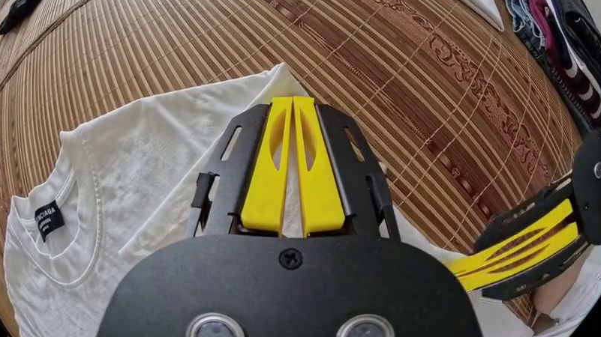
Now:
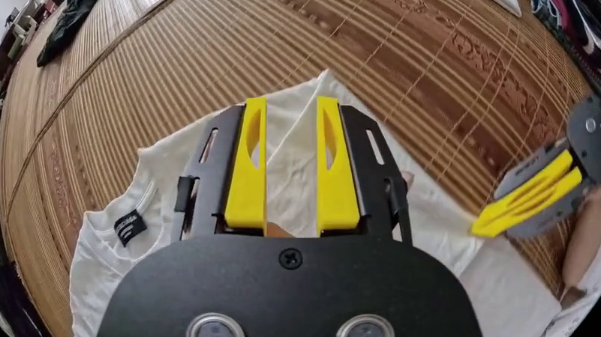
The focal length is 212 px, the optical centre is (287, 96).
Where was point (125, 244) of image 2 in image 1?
[44, 238]
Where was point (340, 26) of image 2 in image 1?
[303, 15]
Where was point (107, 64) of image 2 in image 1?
[55, 35]
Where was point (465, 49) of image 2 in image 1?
[443, 54]
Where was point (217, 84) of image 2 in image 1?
[154, 66]
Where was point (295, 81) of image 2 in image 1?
[242, 71]
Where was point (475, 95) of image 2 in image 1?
[452, 106]
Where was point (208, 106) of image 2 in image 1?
[140, 90]
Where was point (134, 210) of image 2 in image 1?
[53, 201]
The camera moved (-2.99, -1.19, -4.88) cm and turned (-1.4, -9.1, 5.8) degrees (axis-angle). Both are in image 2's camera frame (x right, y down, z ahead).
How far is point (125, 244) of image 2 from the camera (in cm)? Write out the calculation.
In image 1: (44, 238)
Lens distortion: too large to triangulate
Depth by eye ≈ 22.1 cm
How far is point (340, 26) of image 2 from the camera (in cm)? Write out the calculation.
In image 1: (303, 15)
Lens distortion: small
With the camera's turn undone = (303, 15) rotated by (1.4, 9.1, -5.8) degrees = (329, 4)
Shift in y = 4 - 26 = -22 px
Pixels from centre = 4 - 96 = -92 px
Depth = (focal length * move down - pixels from centre * move ahead) / shift = (212 * (-1.19) - (-92) * (-4.88)) / (-22) = (-252.28 - 448.96) / (-22) = -701.24 / (-22) = 31.9 cm
